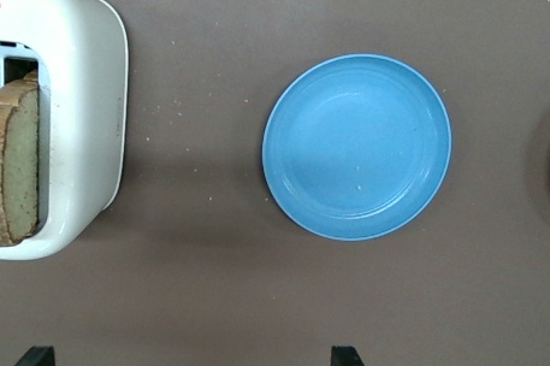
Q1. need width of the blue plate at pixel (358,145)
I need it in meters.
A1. ~0.200 meters

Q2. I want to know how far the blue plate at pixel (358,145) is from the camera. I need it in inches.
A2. ~19.9 inches

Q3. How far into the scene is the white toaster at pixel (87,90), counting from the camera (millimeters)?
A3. ~356 millimeters

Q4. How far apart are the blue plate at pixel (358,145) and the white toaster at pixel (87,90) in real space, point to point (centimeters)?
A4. ~29.2 centimeters

